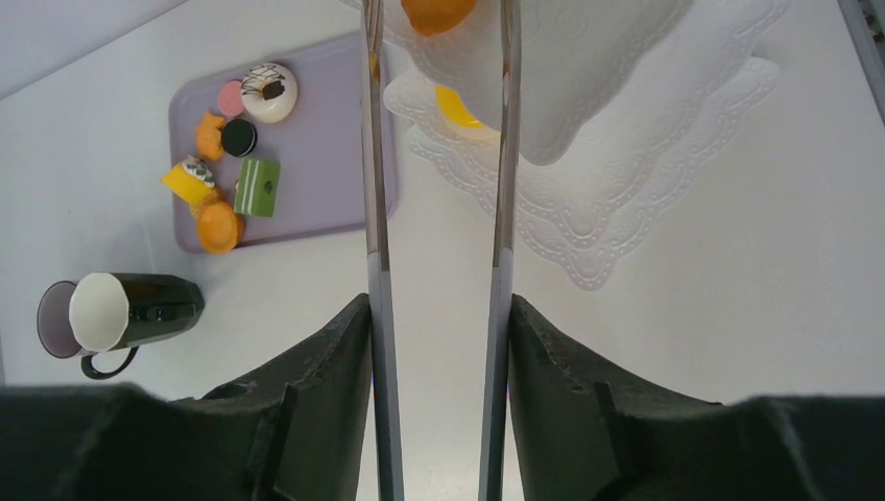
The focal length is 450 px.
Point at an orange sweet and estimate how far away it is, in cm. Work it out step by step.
Location: (219, 223)
Opposite edges: (220, 201), (220, 253)
Size in pixels = 253 - 201 = 52 px
Physical size ≈ 6.0 cm
Depth = focal length × physical size / size in pixels = 450 × 6.0 / 52 = 51.9 cm
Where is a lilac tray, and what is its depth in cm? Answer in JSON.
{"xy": [314, 141], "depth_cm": 51.9}
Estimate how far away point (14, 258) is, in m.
0.672
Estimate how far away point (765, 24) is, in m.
0.263
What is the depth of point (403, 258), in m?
0.481
